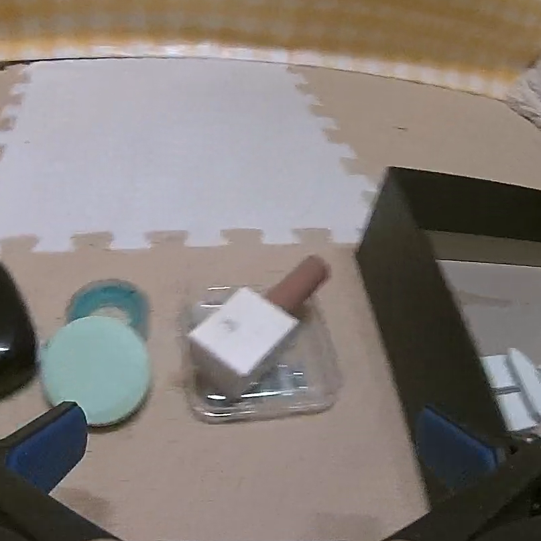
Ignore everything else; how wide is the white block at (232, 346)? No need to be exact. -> 4 cm.
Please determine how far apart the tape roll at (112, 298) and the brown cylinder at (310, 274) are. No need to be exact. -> 10 cm.
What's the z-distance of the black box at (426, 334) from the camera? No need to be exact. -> 22 cm.
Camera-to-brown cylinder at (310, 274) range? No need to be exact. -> 25 cm.
